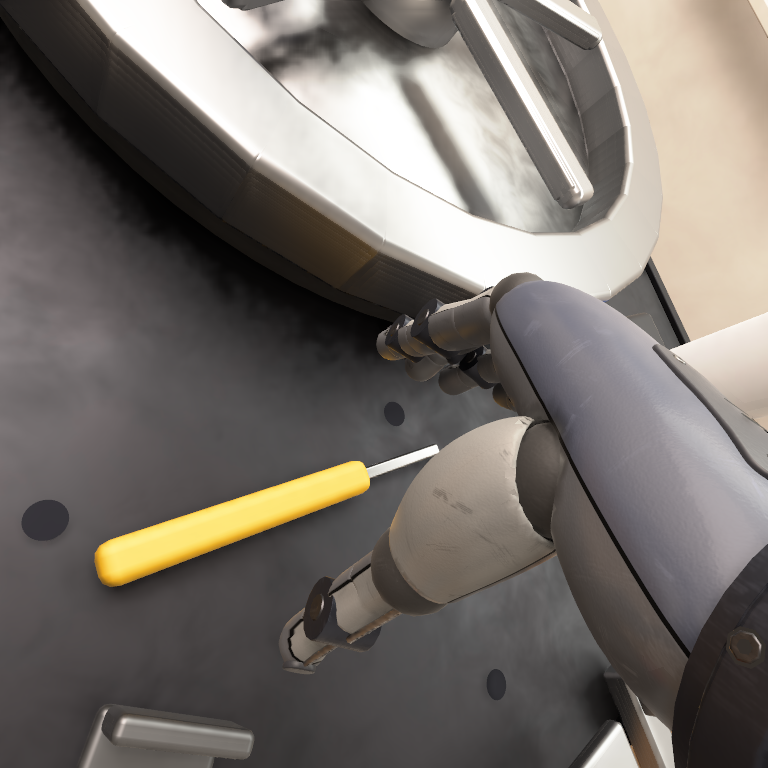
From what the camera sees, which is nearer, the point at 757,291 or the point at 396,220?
the point at 396,220

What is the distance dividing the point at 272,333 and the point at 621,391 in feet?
1.386

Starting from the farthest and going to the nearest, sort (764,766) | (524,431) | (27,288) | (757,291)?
(757,291)
(27,288)
(524,431)
(764,766)

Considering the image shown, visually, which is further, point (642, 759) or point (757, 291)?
point (757, 291)

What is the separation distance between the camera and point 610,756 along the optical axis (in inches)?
18.16

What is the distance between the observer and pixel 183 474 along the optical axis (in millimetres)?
399

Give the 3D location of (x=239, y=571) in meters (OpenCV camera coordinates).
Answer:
(-0.110, 0.143, 0.399)

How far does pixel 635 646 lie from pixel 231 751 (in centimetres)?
31.0

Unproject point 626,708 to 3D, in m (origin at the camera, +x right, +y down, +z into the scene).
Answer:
(0.254, 0.340, 0.549)

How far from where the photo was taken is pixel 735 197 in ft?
6.929

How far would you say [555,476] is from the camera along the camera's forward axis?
0.303 feet

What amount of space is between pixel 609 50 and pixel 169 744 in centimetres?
110.0

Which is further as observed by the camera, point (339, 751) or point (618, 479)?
point (339, 751)

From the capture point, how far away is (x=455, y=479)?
0.103 metres

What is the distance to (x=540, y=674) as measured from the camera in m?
0.534

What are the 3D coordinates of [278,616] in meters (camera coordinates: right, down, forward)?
(-0.081, 0.179, 0.404)

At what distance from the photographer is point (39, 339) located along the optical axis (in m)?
0.373

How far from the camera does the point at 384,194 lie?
43.1 cm

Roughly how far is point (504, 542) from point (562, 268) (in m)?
0.513

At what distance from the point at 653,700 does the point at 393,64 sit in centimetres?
71.7

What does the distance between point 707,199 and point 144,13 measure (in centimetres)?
243.3

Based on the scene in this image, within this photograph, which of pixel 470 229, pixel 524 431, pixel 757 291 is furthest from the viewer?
pixel 757 291

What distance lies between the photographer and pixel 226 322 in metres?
0.462
